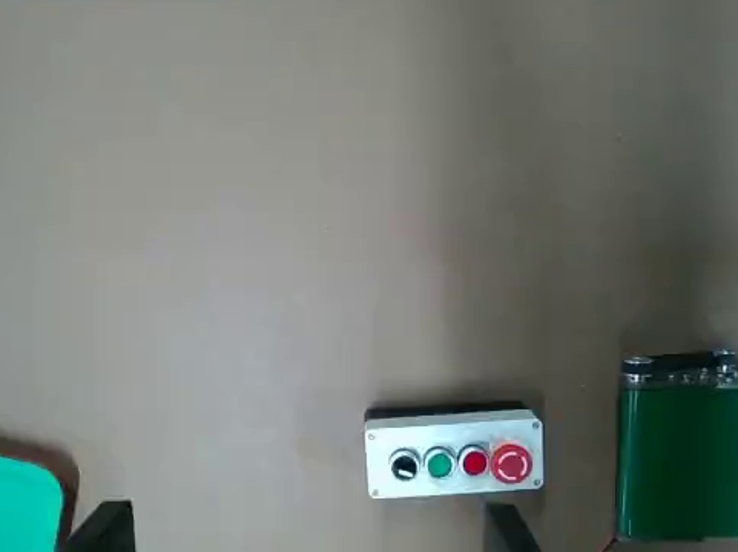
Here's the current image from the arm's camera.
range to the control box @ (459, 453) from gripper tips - 44 centimeters.
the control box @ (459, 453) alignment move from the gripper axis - 11 centimeters right / 13 centimeters down.
